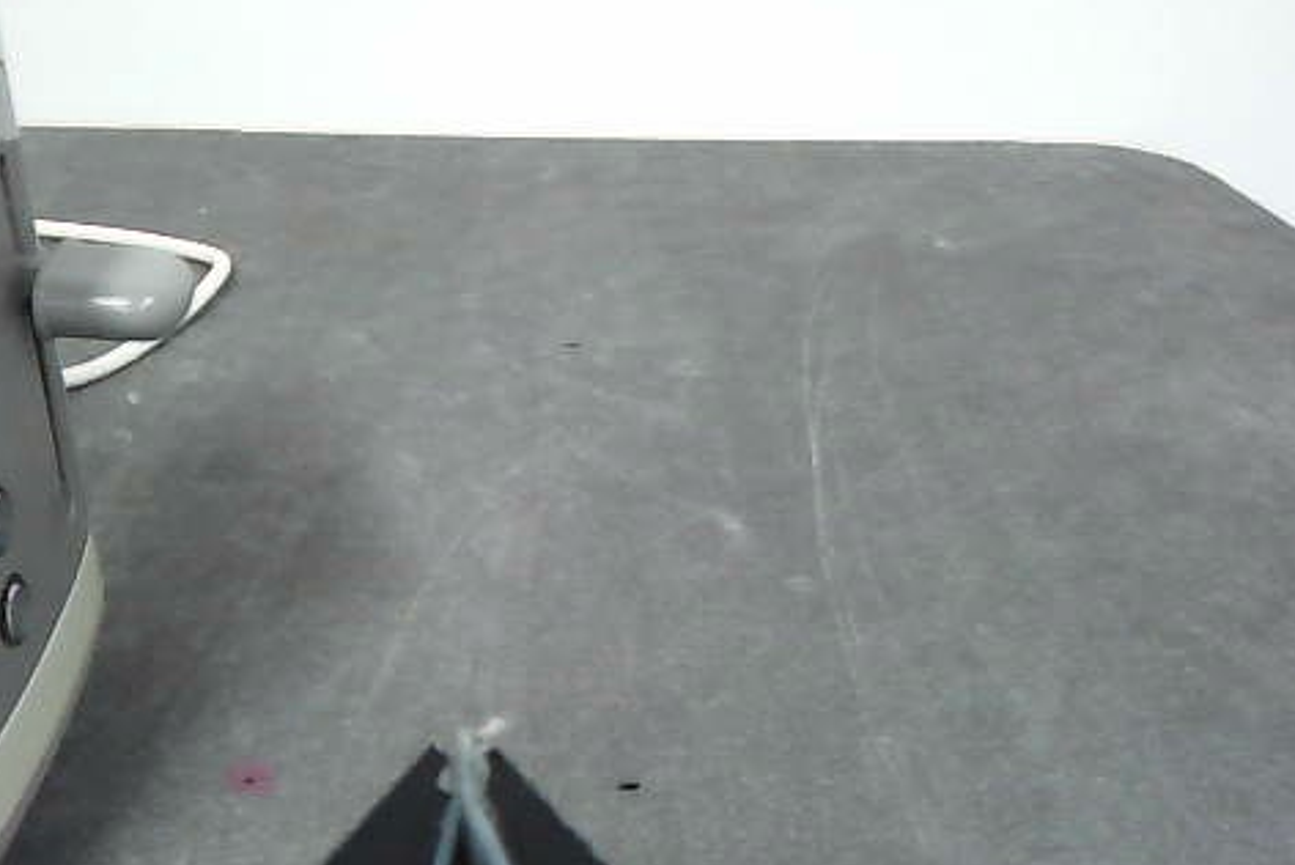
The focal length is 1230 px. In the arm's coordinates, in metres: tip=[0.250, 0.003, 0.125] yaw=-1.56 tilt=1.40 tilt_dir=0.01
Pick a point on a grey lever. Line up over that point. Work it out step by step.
Grey lever: at (108, 289)
Going straight down, the gripper lands: below the image
Offset right in the image ≈ -0.076 m
Offset up in the image ≈ 0.137 m
Image right, in the arm's axes = (cos(yaw), sin(yaw)) = (cos(-1.56), sin(-1.56)) = (0.011, -1.000)
Image up, in the arm's axes = (-sin(yaw), cos(yaw)) = (1.000, 0.011)
Move = offset right · image right + offset up · image up = -0.076 · (0.011, -1.000) + 0.137 · (1.000, 0.011) = (0.136, 0.078) m
Goal = tip + move = (0.250, 0.003) + (0.136, 0.078) = (0.386, 0.081) m
Distance to move = √(0.136² + 0.078²) = 0.157 m
Lined up already (within 0.02 m)? 0.157 ≥ 0.02, so no
